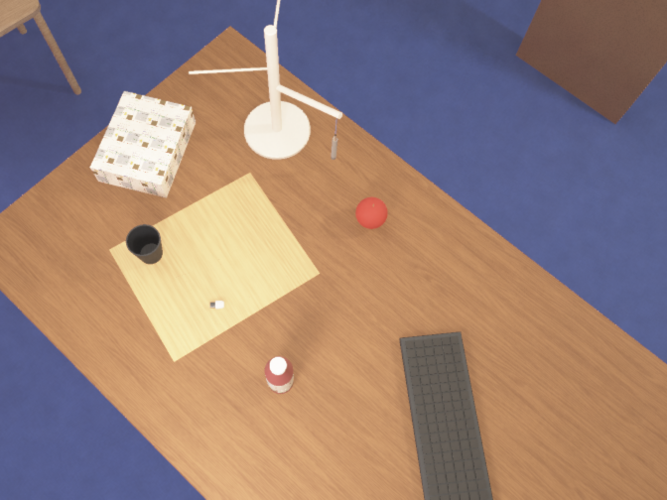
[request] Distance of the cup seen at <145, 243> from the lens in metres?
[reply] About 1.42 m
[request] Estimate the camera's range to the box seen at <144, 144>. (Unit: metres)
[reply] About 1.45 m
[request] So how far is the box seen at <144, 144> from the bottle seen at <279, 374> in metres?
[reply] About 0.62 m
[request] Which of these two is further from the camera: the bottle seen at <279, 374>, point <306, 283>?
[reply] Point <306, 283>
[request] How far is the keyboard seen at <445, 418> from where the picture was taken in metres?
[reply] About 1.30 m
[request] How far does the camera sit from point <257, 215> in metres?
[reply] About 1.47 m
[request] Estimate the real-world distance between the cup seen at <145, 243> and the keyboard seen at <445, 418>. (Unit: metres)
[reply] About 0.73 m
